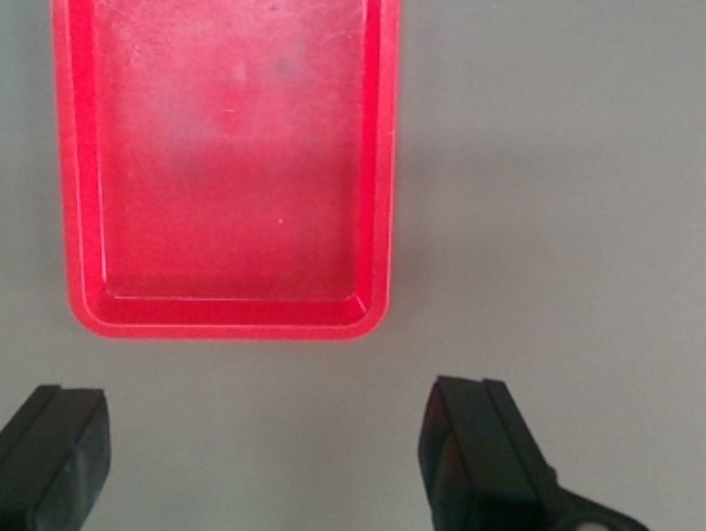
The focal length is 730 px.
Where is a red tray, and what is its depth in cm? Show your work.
Position in the image: (227, 53)
Endpoints: (59, 129), (393, 133)
Size in pixels = √((393 - 59)² + (133 - 129)²) = 334 px
True size ≈ 26.3 cm
Distance = focal length · true size / size in pixels = 730 · 26.3 / 334 = 57.5 cm
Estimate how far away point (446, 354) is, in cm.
64.8
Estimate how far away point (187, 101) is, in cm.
59.7
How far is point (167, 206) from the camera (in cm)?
61.4
